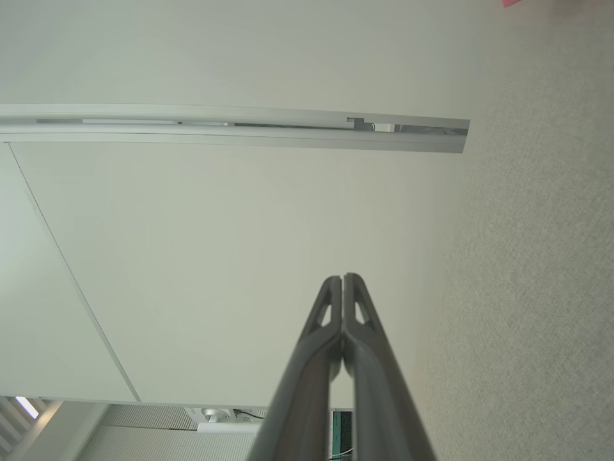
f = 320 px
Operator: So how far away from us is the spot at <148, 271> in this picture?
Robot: 90.5cm.
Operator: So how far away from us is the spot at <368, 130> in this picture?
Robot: 68.1cm.
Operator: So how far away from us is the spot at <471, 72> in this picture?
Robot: 60.1cm.
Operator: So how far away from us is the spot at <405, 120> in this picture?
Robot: 65.9cm.
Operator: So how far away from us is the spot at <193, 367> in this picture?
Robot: 104.7cm.
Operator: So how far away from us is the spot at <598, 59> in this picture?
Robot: 15.8cm.
